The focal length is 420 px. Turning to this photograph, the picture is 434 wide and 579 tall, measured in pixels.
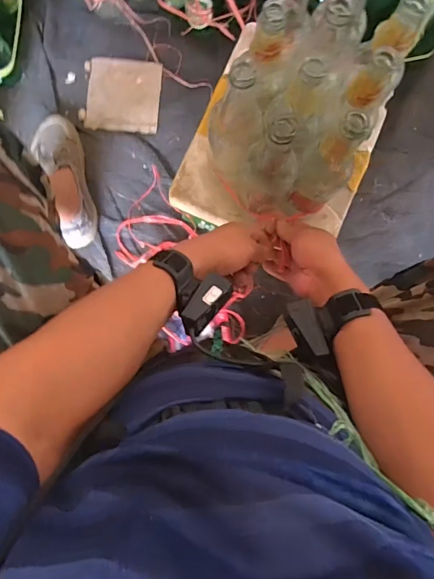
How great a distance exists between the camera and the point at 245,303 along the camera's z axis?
89.3cm

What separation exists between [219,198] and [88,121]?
1.350ft

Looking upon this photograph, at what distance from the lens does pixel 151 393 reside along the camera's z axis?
1.175ft

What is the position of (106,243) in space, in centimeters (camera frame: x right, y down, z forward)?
(-22.7, -9.6, 86.0)

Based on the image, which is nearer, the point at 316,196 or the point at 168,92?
the point at 316,196

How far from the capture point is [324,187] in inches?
20.72

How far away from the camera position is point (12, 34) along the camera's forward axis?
807 millimetres

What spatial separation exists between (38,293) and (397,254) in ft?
2.514

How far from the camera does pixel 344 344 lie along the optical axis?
458mm

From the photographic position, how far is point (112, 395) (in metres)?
0.366

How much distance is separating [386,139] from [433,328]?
0.583 metres

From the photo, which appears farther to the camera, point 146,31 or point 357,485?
point 146,31

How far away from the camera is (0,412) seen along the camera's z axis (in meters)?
0.285

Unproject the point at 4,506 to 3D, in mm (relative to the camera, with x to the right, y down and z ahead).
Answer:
(-110, 111, 222)

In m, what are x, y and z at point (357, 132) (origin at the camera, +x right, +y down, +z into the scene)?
(0.136, -0.153, 0.405)

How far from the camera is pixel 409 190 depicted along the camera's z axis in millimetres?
920

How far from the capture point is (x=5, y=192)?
1.239 feet

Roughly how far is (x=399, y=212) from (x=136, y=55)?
663 mm

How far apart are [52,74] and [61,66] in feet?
0.096

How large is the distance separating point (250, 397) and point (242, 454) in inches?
3.16

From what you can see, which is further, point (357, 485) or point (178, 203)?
point (178, 203)

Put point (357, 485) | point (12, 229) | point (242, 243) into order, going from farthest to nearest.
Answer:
point (242, 243), point (12, 229), point (357, 485)

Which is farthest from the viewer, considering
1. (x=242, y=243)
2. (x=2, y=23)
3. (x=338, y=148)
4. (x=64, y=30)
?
(x=64, y=30)
